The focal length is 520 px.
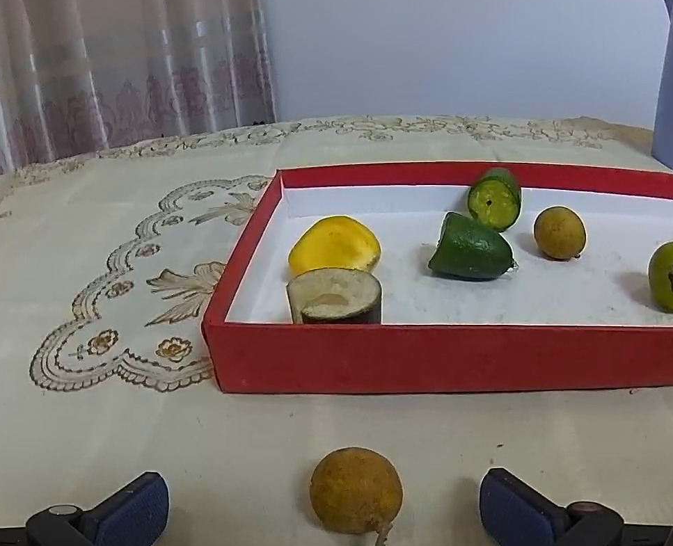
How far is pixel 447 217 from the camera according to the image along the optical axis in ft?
0.847

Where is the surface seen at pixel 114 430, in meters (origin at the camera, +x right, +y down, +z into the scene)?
(-0.088, 0.060, 0.186)

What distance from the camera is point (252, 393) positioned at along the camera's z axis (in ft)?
0.657

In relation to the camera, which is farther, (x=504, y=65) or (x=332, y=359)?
(x=504, y=65)

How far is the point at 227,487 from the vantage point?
0.159 m

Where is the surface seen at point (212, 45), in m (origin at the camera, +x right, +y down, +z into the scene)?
(-0.301, -0.578, 1.192)

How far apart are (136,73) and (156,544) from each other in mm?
1051

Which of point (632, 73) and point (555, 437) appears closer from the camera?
point (555, 437)

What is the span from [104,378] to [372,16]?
119.0cm

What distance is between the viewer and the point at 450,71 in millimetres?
1177

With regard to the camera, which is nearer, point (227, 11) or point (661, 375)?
point (661, 375)

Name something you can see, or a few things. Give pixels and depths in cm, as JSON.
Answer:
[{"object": "red tray", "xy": [525, 352], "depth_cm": 17.7}, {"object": "small brown longan", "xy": [355, 490], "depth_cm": 13.3}]

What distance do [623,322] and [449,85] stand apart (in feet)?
3.569

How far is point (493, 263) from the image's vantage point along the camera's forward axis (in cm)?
25.1

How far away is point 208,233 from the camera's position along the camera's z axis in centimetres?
34.9

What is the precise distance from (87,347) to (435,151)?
36.8 centimetres

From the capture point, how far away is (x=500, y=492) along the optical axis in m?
0.121

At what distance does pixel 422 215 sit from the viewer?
13.41 inches
